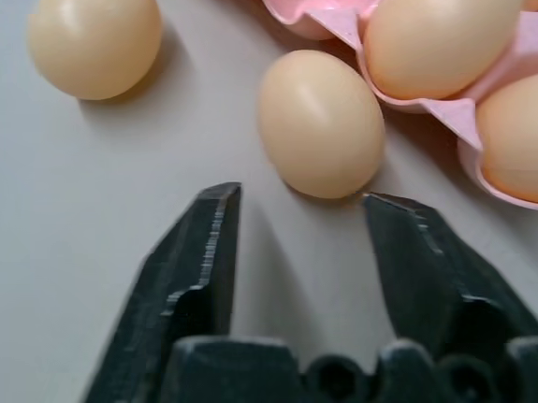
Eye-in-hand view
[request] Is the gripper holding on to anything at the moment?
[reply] No, its open jaws aren't holding anything.
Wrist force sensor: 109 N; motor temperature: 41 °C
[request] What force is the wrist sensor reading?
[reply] The wrist force sensor reads 109 N.
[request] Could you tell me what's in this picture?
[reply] Black gripper jaws are open in front of a tan egg on a pale grey surface, with another egg to the left and more in a pink carton at the upper right.
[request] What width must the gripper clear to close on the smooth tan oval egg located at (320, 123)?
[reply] 38 millimeters
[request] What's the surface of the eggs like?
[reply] Smooth and slightly shiny
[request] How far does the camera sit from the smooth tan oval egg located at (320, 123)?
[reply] 100 millimeters
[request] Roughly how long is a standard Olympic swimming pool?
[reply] 50 metres
